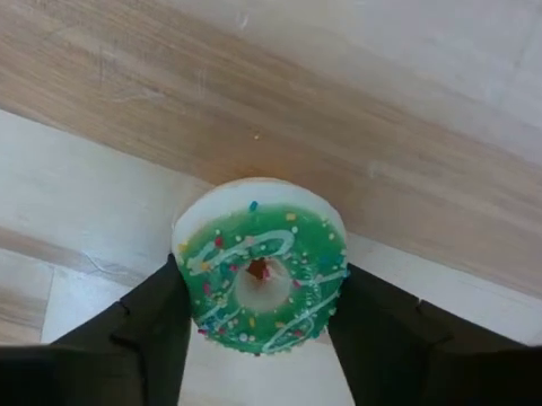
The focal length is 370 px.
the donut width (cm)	3.9
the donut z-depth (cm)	8.2
